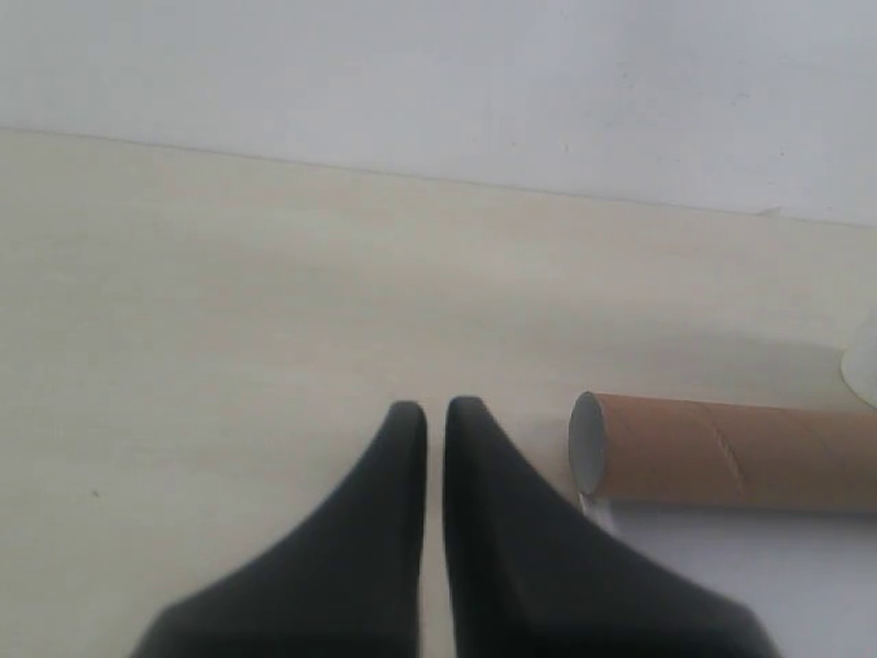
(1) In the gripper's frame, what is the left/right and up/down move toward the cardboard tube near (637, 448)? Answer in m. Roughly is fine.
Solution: 0.09 metres to the right, 0.11 metres down.
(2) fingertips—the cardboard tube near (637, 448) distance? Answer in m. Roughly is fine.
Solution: 0.23 metres.
